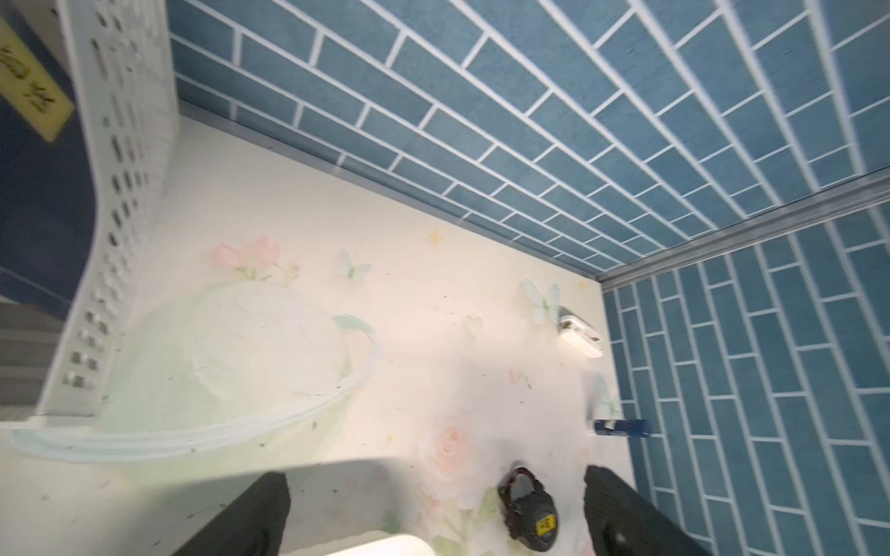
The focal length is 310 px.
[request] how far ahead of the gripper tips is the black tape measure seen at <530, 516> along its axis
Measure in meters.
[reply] Approx. 0.17 meters.
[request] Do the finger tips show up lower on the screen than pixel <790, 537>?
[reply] No.
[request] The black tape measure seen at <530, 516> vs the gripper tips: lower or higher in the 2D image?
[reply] Lower.
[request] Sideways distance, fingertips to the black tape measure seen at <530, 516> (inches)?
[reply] Right by 5 inches.
